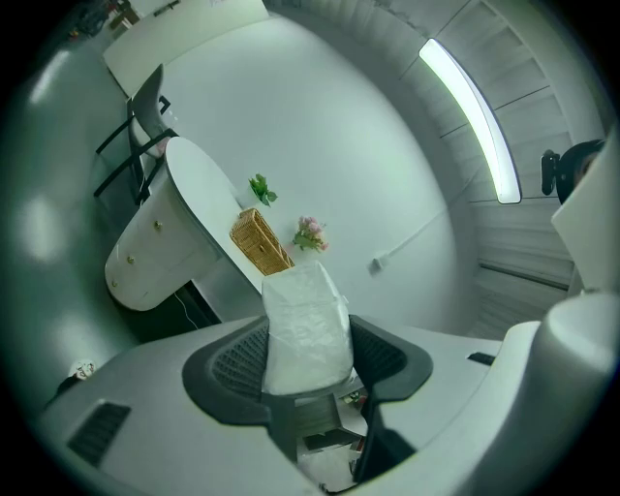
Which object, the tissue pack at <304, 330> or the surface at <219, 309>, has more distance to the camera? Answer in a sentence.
In this photo, of the tissue pack at <304, 330> and the surface at <219, 309>, the more distant one is the surface at <219, 309>.
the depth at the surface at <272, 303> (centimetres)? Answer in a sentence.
Seen from the camera, the surface at <272, 303> lies at a depth of 9.7 cm.
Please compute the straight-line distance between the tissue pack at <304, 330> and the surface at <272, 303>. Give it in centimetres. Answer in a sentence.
The 3D distance between the tissue pack at <304, 330> and the surface at <272, 303> comes to 2.9 cm.
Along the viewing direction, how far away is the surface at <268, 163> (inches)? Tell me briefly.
The surface at <268, 163> is at a depth of 35.7 in.
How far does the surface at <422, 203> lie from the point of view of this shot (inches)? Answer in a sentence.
The distance between the lens and the surface at <422, 203> is 41.7 in.
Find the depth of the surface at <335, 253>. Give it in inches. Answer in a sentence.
From the viewpoint of this photo, the surface at <335, 253> is 40.4 in away.
